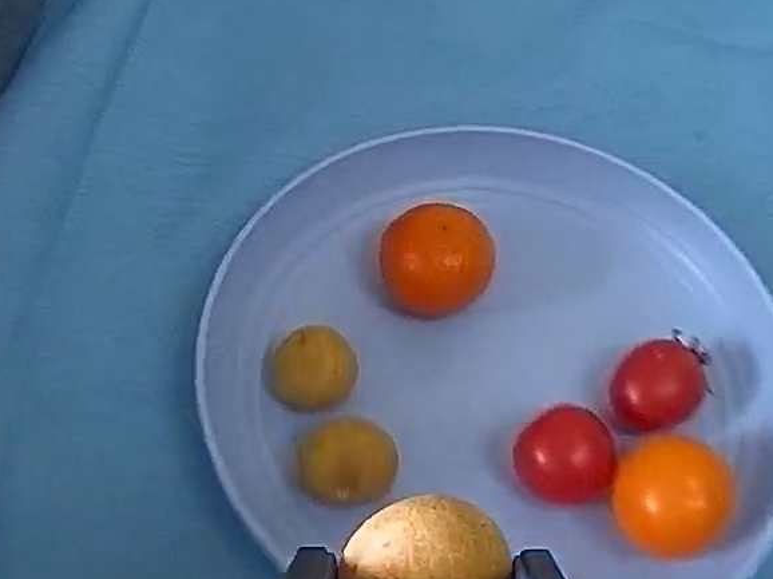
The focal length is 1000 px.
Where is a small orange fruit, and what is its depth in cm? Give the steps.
Position in the image: (439, 250)
Opposite edges: (379, 260), (494, 260)
Apparent size = 494 − 379 = 115 px
True size ≈ 3.7 cm
Depth = focal length × true size / apparent size = 1000 × 3.7 / 115 = 32.2 cm
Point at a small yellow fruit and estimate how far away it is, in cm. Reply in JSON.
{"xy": [424, 575], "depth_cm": 13.5}
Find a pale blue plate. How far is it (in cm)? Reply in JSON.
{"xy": [609, 262], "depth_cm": 34.9}
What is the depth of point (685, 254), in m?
0.346
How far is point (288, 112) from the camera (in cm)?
37.8
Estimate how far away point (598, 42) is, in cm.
42.2
